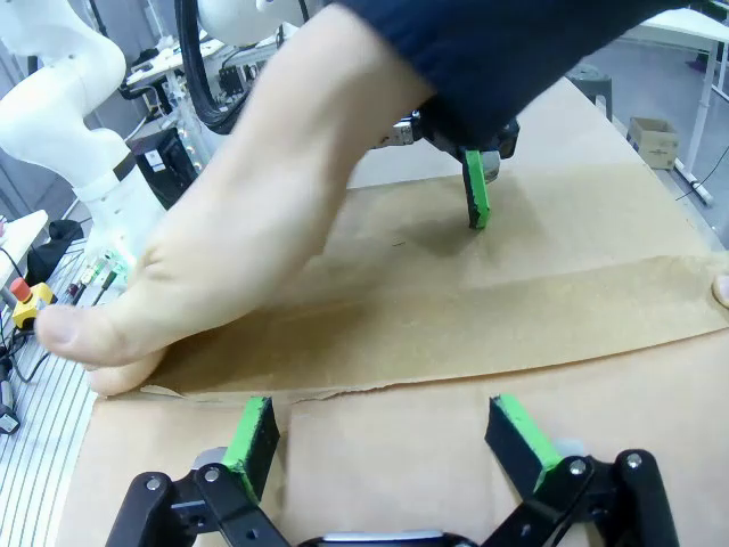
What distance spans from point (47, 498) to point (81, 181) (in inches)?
18.05

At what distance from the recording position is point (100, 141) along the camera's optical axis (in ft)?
1.61

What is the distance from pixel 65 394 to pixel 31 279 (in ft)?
1.32

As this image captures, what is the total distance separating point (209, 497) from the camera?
0.09 meters

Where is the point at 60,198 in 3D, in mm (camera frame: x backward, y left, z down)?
(-2817, 2620, -717)

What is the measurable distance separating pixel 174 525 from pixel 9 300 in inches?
33.22

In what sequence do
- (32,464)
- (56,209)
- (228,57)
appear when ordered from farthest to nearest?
(56,209) → (228,57) → (32,464)

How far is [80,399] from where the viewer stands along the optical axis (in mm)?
493

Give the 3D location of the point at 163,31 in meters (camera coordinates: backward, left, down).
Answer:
(-3.650, 2.277, -2.834)

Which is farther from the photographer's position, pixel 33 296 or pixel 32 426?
pixel 33 296

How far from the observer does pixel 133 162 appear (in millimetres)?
566

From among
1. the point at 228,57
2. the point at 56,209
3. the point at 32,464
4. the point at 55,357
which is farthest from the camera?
the point at 56,209

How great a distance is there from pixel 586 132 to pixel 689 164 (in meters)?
1.78

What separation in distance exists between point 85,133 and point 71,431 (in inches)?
16.76

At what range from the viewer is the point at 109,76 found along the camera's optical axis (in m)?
0.49

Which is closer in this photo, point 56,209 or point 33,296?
point 33,296

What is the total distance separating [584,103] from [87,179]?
0.75 metres

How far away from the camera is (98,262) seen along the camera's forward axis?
1.960 feet

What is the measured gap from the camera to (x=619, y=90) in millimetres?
1759

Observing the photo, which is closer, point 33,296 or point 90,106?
point 90,106

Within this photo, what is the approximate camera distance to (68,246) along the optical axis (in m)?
0.81

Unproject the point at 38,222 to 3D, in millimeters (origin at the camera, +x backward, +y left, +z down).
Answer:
(-720, 744, -135)

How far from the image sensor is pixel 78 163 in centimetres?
46.8
